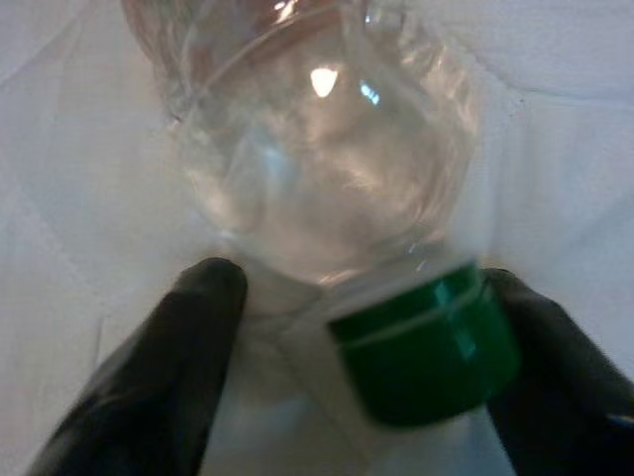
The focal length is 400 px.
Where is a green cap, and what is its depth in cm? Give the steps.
Pixel: (430, 352)
Endpoints: (354, 385), (505, 320)
Size in pixels = √((505 − 354)² + (385 − 320)²) = 164 px
True size ≈ 2.8 cm
Depth = focal length × true size ÷ size in pixels = 400 × 2.8 ÷ 164 = 6.8 cm
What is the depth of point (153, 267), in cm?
10.6
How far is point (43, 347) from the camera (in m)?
0.101
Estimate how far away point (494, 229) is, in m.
0.101
